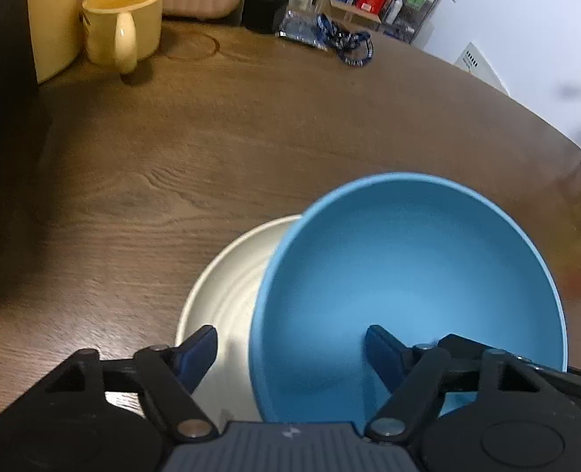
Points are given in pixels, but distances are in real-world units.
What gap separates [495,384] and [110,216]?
26.0 cm

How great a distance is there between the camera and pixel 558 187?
1.578 ft

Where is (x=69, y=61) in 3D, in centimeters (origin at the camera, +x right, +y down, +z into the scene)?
(-26.4, -21.2, 29.0)

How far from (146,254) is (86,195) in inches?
3.10

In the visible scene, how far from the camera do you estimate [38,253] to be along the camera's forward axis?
0.201 metres

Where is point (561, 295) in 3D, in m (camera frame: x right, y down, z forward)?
(0.381, 0.079, 0.343)

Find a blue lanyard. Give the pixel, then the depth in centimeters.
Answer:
(347, 43), 42.8 centimeters

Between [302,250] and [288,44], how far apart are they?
1.279 ft

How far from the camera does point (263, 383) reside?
0.098 metres

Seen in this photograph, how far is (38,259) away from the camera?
199 millimetres

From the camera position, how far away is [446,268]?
6.60 inches

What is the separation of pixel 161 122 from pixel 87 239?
0.440 ft

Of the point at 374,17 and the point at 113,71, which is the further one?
the point at 374,17

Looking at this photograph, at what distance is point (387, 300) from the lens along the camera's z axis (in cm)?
17.2

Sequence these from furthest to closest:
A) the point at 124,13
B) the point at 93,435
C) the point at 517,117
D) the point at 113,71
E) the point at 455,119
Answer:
1. the point at 517,117
2. the point at 455,119
3. the point at 113,71
4. the point at 124,13
5. the point at 93,435

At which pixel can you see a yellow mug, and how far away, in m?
[123, 21], 0.249 m

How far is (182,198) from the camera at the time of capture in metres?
0.256

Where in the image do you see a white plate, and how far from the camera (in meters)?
[227, 291], 0.210 meters

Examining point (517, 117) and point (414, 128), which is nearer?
point (414, 128)

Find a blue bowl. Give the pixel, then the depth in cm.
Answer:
[409, 278], 17.2 cm

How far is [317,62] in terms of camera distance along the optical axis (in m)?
0.405
